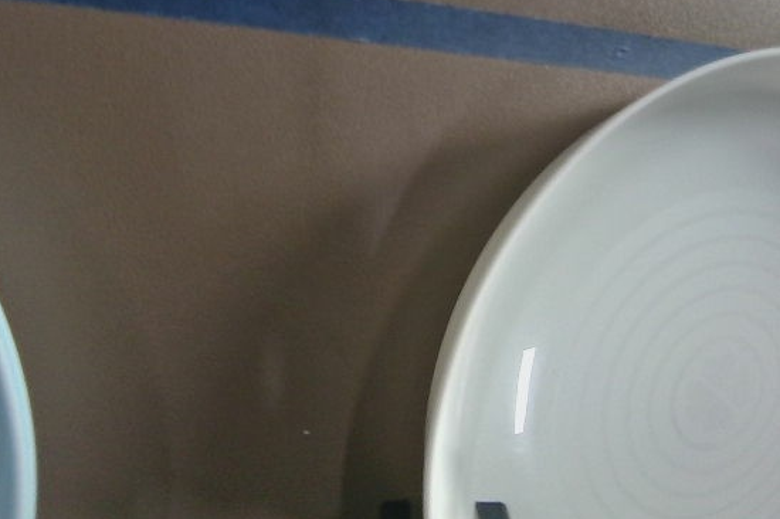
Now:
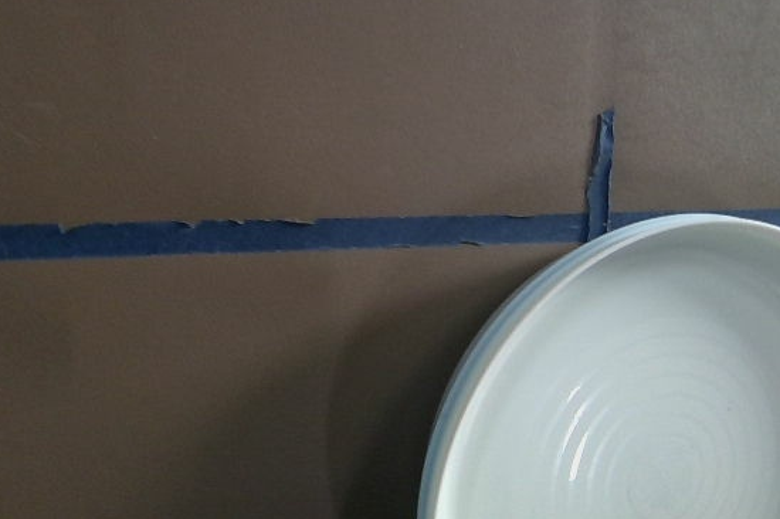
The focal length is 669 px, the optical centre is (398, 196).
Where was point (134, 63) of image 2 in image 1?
out of view
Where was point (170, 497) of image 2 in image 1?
out of view
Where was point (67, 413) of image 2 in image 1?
out of view
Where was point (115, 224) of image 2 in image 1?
out of view
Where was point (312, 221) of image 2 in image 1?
out of view
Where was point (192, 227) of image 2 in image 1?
out of view
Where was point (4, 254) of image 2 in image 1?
out of view
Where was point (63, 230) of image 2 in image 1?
out of view
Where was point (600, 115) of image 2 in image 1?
out of view
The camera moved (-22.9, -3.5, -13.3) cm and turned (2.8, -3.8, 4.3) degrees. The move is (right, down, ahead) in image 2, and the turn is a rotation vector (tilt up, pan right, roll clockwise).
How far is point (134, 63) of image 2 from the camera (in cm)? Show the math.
In image 1: out of view, so can't triangulate
Depth ≈ 18.5 cm
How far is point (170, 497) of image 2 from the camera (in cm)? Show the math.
In image 1: out of view, so can't triangulate
Depth ≈ 19.6 cm
